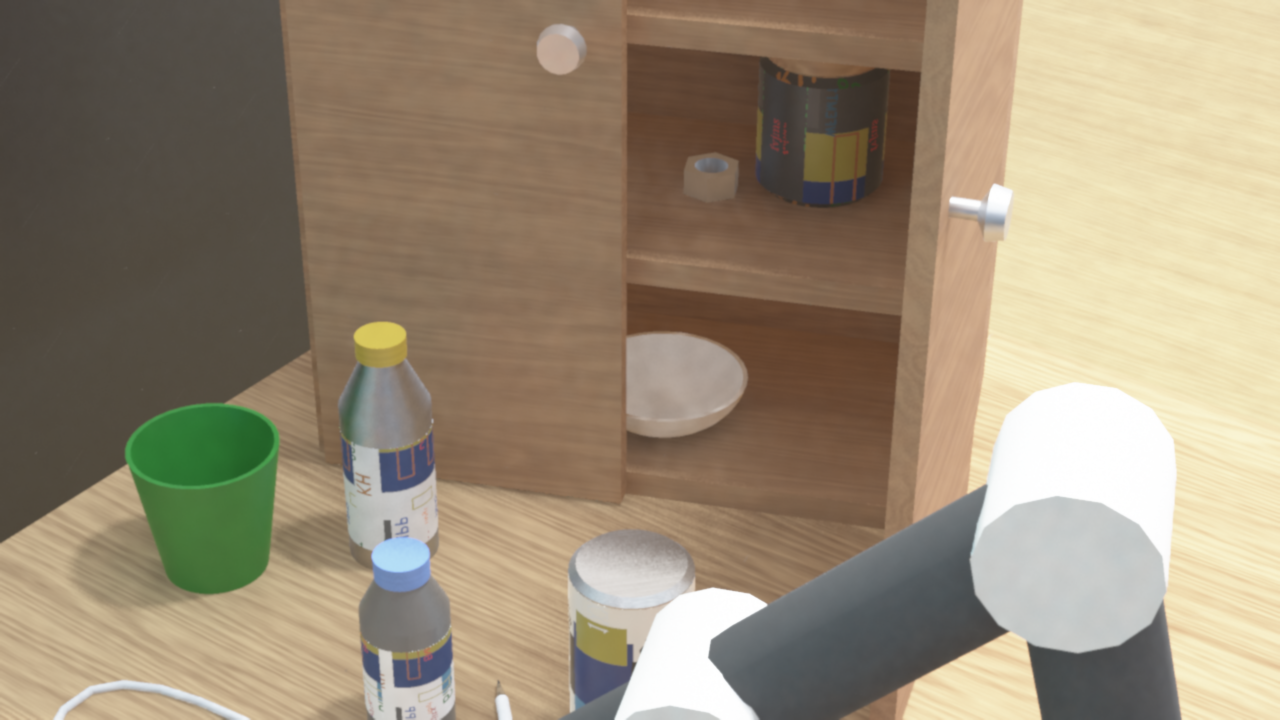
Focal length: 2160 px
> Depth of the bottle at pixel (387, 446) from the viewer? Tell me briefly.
About 4.1 ft from the camera.
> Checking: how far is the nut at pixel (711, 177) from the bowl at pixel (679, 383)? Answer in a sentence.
It's about 0.6 ft.
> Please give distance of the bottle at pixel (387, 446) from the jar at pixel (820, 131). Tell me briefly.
Straight line: 1.1 ft.
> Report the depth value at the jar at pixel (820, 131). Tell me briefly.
4.3 ft from the camera.
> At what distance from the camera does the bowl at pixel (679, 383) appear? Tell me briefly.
Depth: 4.8 ft.
